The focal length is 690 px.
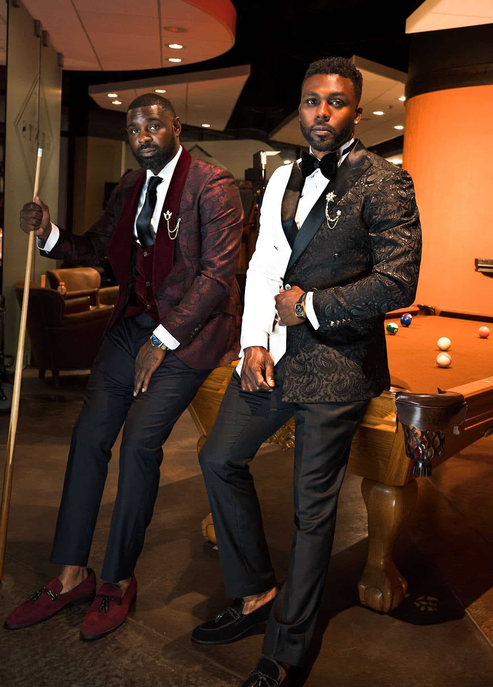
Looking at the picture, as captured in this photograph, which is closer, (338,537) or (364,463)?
(364,463)

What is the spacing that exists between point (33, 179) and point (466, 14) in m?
4.26

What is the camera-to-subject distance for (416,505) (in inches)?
143

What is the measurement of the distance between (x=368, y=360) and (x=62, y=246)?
1236 millimetres

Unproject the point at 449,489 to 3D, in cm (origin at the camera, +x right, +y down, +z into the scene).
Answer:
(113, 81, 385)

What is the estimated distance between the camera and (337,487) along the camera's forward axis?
2010 mm

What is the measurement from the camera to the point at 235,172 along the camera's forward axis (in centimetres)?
1373

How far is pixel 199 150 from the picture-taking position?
13648 mm

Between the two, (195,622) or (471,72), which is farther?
(471,72)

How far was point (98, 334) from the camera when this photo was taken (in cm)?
594

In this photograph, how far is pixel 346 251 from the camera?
78.5 inches

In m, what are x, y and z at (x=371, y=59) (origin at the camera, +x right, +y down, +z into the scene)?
(1.79, -4.05, 9.88)

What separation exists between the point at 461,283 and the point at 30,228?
17.9ft

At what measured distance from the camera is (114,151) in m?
13.3

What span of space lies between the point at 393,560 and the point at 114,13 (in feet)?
16.6

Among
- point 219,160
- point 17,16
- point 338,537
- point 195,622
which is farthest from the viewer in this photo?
point 219,160

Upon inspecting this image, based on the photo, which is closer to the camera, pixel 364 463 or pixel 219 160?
pixel 364 463

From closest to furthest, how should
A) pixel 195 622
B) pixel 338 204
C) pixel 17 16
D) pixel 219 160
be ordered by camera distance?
pixel 338 204 → pixel 195 622 → pixel 17 16 → pixel 219 160

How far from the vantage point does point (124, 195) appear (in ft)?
8.49

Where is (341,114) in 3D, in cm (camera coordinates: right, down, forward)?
(27, -66, 198)

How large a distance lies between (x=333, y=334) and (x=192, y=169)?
0.85 meters

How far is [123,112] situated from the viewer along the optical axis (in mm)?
12625

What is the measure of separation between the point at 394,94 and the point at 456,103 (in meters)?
3.11
